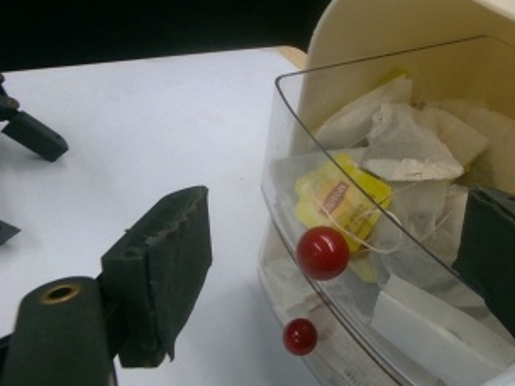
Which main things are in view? A cream container with clear drawers, red knobs, tea bags, a yellow tag, a white surface and dark gripper fingers are in view.
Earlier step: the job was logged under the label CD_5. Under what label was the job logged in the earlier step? The job was logged under the label CD_5.
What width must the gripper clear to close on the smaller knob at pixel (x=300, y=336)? 16 millimetres or so.
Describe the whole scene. A cream-colored container with clear drawers stands on a white surface, with tea bags and a yellow tag visible inside the upper drawer. Two round red knobs are on the fronts of the drawers. Dark gripper fingers frame the view, and the background at the top is black.
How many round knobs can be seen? Two
